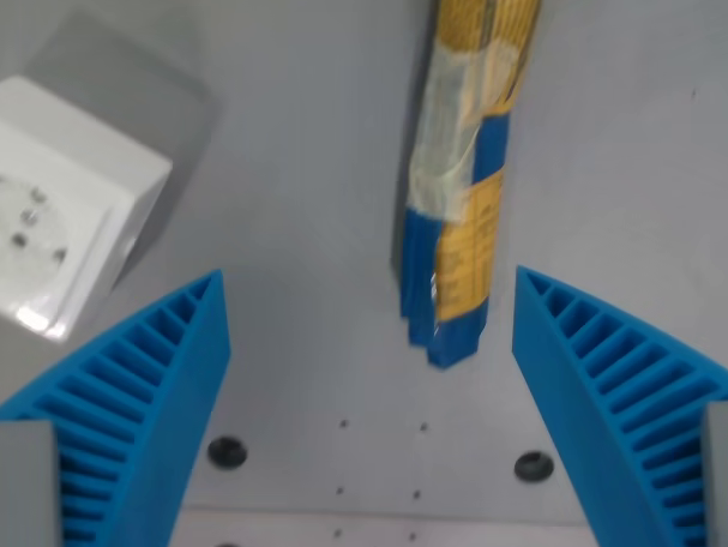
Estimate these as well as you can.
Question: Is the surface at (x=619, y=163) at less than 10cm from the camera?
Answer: no

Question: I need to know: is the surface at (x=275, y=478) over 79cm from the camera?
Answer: no

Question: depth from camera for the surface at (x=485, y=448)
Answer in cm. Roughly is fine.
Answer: 33cm

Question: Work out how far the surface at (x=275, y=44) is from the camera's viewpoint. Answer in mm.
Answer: 263mm

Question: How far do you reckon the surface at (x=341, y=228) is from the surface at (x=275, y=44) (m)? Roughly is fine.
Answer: 0.07m

